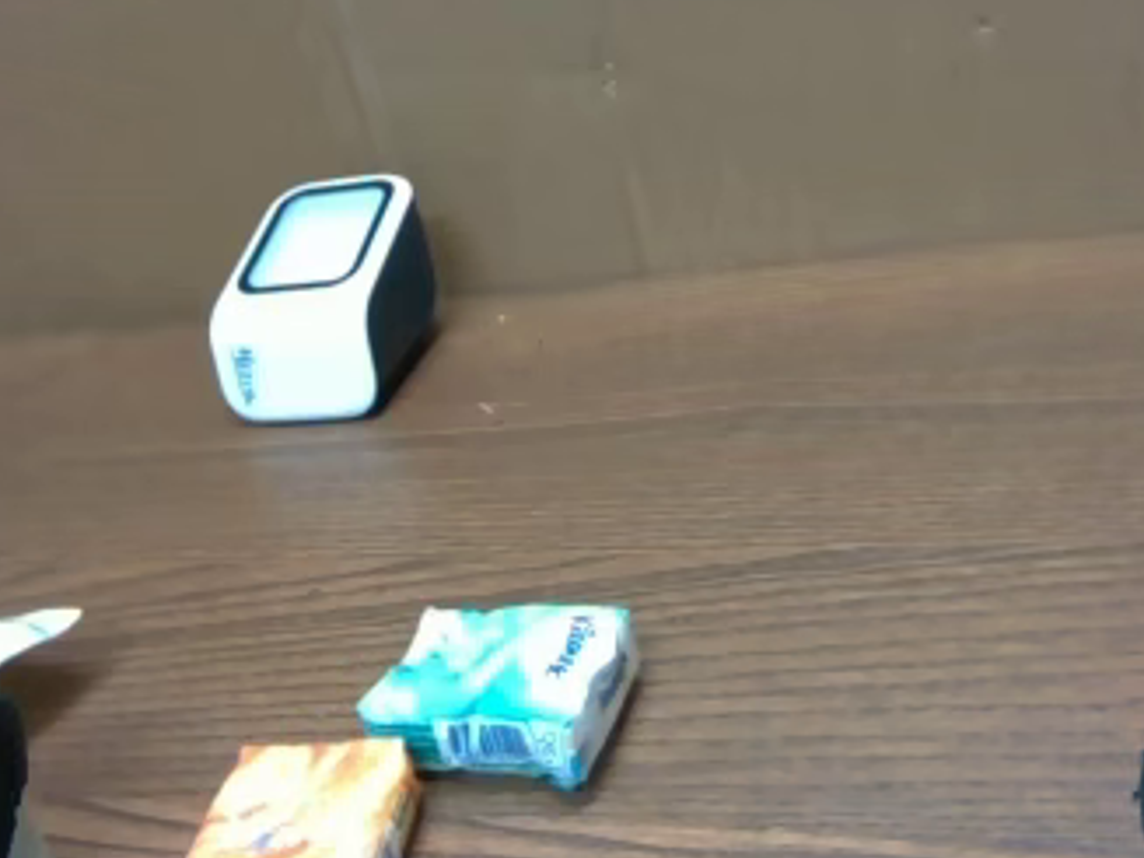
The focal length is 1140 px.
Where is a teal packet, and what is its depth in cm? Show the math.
Location: (502, 691)
Edges: (391, 670), (620, 702)
Size in pixels = sqrt((620 - 391)^2 + (702 - 670)^2) = 231 px
True size: about 7.0 cm
Distance from the camera = focal length * true size / size in pixels = 1140 * 7.0 / 231 = 34.5 cm
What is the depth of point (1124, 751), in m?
0.300
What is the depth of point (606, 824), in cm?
31.3
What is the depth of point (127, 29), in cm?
66.9
